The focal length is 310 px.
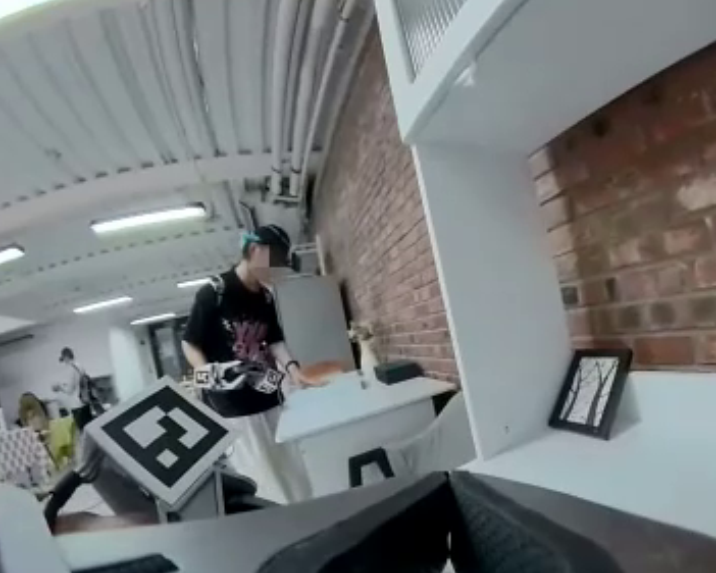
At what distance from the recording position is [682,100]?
0.255 metres

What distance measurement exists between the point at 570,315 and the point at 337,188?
6.911 ft

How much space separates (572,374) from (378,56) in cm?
160.5

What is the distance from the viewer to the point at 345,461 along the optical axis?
2.873 feet

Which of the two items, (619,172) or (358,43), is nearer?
(619,172)

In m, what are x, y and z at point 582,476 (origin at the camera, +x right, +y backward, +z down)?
(0.255, -0.258, 0.229)

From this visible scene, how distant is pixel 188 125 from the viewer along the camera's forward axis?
8.250ft

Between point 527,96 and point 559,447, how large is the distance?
511mm

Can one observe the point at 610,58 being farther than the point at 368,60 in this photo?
No

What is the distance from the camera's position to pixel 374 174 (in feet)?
5.145

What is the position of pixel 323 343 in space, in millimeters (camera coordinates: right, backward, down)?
(-271, -2373, 429)

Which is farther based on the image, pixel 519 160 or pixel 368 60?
pixel 368 60

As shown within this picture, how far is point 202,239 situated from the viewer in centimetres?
439.0

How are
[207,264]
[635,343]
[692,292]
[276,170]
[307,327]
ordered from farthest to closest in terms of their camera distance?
1. [207,264]
2. [276,170]
3. [307,327]
4. [635,343]
5. [692,292]

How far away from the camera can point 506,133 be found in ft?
1.449

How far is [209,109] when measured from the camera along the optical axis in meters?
2.397

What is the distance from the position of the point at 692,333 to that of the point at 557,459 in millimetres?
292

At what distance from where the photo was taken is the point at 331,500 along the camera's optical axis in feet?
0.273

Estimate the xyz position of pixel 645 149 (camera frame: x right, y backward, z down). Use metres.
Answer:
(0.429, -0.331, -0.237)

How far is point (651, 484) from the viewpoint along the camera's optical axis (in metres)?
0.186

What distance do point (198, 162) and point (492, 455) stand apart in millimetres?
3503

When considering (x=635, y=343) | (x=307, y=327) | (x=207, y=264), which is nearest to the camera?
(x=635, y=343)

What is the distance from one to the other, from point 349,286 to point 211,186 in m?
2.182
